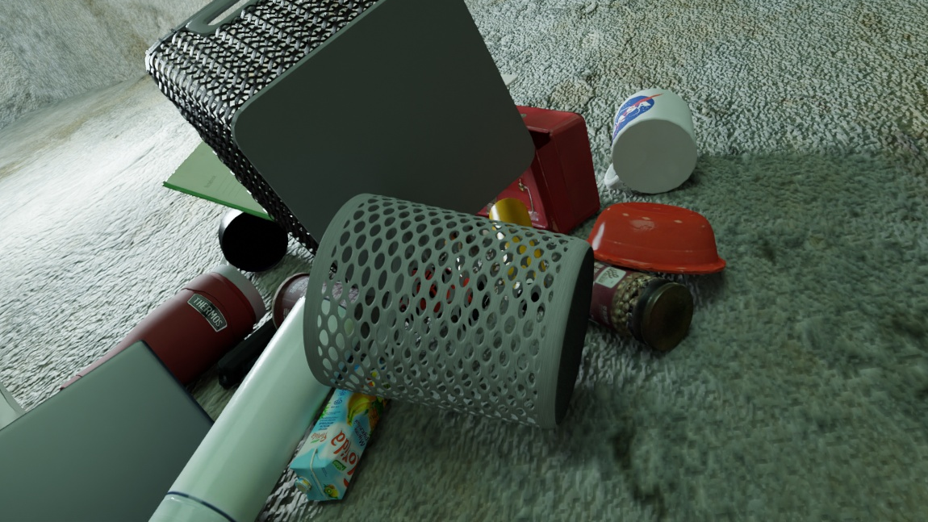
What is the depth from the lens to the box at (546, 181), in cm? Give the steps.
Edge pixels: (548, 109), (548, 230)
Real size parallel to the image plane ≈ 13.8 cm
Size in the image = 230 - 109 = 121 px
Focal length ≈ 740 px
Distance from the camera = focal length * real size / size in the image = 740 * 13.8 / 121 = 84.4 cm
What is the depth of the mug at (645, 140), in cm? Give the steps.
Edge pixels: (650, 88), (650, 194)
Real size parallel to the image plane ≈ 12.1 cm
Size in the image = 194 - 88 = 106 px
Distance from the camera = focal length * real size / size in the image = 740 * 12.1 / 106 = 84.5 cm
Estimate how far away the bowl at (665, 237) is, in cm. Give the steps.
Edge pixels: (587, 239), (720, 256)
Real size parallel to the image plane ≈ 12.0 cm
Size in the image = sqrt((720 - 587)^2 + (256 - 239)^2) = 134 px
Distance from the camera = focal length * real size / size in the image = 740 * 12.0 / 134 = 66.3 cm
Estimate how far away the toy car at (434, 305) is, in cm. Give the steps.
Edge pixels: (398, 302), (482, 302)
Real size parallel to the image plane ≈ 8.3 cm
Size in the image = 482 - 398 = 84 px
Distance from the camera = focal length * real size / size in the image = 740 * 8.3 / 84 = 73.1 cm
